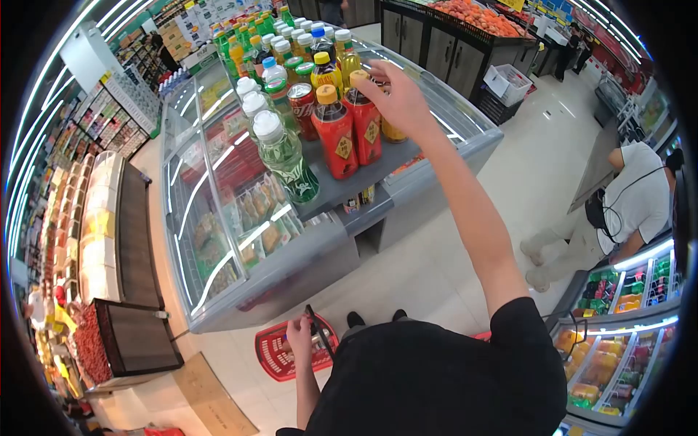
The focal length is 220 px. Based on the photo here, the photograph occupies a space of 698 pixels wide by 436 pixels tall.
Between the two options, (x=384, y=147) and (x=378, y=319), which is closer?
(x=384, y=147)

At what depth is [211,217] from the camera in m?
1.001

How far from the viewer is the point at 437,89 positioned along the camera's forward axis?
3.377ft

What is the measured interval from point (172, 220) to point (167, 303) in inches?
50.98

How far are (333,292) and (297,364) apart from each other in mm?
956

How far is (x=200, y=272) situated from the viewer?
0.885 meters

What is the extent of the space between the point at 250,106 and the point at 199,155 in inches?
48.33

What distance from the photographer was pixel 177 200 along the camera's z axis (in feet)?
3.354

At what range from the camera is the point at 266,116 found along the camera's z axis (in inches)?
10.46

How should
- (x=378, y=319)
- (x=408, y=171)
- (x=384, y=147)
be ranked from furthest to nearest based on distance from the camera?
(x=378, y=319) → (x=408, y=171) → (x=384, y=147)

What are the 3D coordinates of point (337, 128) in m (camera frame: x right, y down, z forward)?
(-0.017, -0.149, 0.332)

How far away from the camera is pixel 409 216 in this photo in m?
1.425

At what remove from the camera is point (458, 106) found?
1.002 meters

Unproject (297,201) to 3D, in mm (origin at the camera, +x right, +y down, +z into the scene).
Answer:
(-105, -42, 458)

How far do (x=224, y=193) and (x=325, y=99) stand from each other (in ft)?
4.851

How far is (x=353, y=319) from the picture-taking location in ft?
4.474

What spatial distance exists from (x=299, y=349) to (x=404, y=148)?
55.0 cm

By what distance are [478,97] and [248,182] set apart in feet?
7.671

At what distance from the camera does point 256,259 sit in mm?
867

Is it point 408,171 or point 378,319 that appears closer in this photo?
point 408,171

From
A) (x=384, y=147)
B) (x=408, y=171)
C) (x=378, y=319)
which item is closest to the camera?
(x=384, y=147)

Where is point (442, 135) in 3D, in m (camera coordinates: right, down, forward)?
(0.125, -0.115, 0.264)
